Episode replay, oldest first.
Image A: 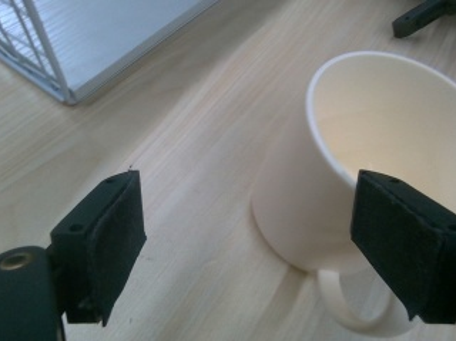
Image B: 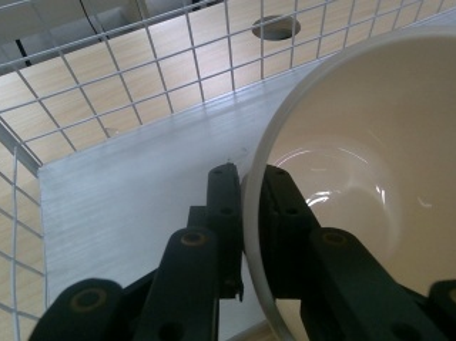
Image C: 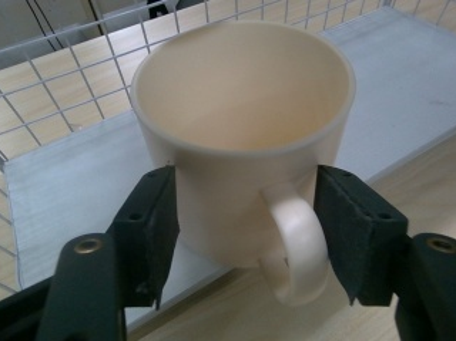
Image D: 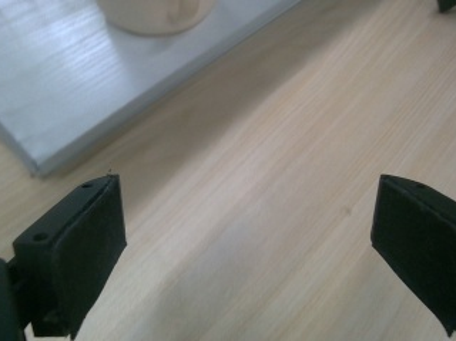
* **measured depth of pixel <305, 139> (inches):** 7.5
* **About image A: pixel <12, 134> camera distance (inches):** 7.5
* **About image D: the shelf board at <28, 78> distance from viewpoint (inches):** 7.2
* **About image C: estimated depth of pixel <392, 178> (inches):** 8.4
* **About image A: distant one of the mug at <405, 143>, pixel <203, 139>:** pixel <203, 139>
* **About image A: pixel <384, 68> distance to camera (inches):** 5.8
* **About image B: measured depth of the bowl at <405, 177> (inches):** 6.3
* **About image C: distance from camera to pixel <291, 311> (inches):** 6.4
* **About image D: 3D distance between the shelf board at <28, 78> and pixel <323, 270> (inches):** 7.9
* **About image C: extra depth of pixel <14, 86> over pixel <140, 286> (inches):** 9.0
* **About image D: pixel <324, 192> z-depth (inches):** 6.8
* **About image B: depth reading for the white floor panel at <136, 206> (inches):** 7.3
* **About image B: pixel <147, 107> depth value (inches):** 10.0
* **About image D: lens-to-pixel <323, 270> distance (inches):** 6.0
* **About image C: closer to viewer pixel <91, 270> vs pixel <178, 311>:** pixel <91, 270>
